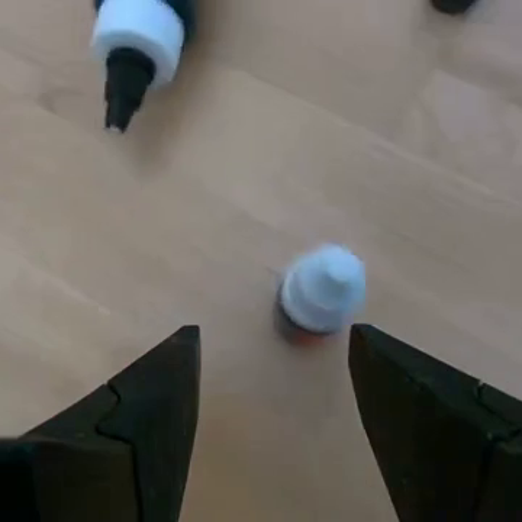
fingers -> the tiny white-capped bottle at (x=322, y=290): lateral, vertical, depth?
It needs 0.5 in to the right, 0.2 in up and 0.6 in forward.
